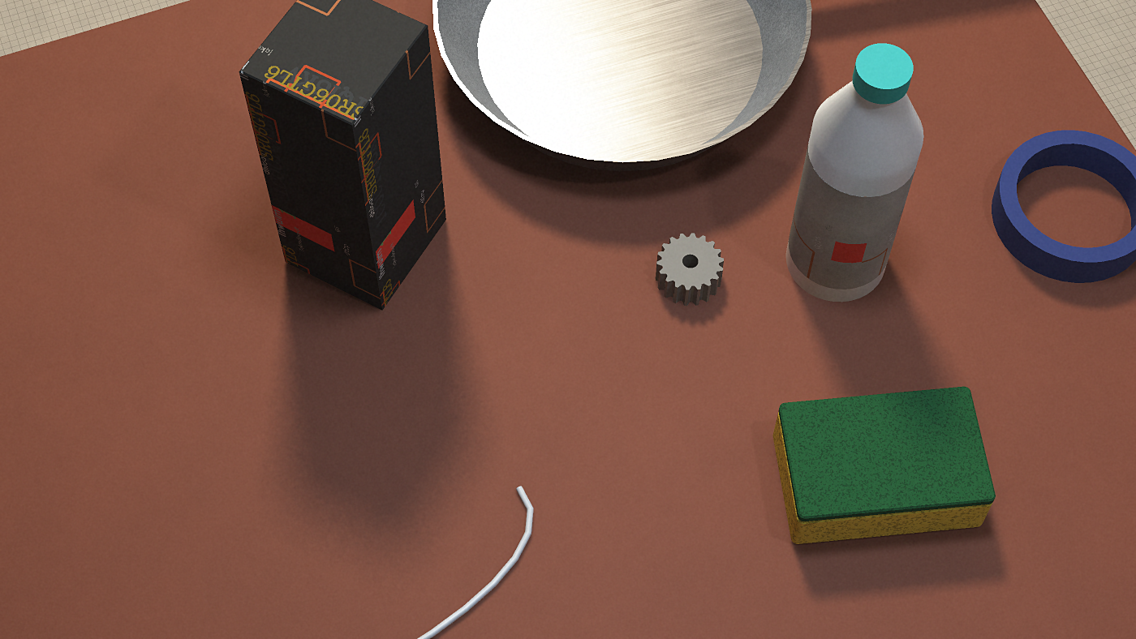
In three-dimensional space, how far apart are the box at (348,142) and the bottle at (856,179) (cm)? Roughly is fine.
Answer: Around 27 cm.
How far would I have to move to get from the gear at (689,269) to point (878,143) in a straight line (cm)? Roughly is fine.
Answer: Around 16 cm.
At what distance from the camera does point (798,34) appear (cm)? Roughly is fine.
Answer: Around 117 cm.
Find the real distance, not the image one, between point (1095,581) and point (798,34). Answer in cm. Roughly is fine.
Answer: Around 38 cm.
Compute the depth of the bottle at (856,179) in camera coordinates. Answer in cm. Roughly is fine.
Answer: Around 100 cm.
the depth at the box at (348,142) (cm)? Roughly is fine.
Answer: Around 96 cm.
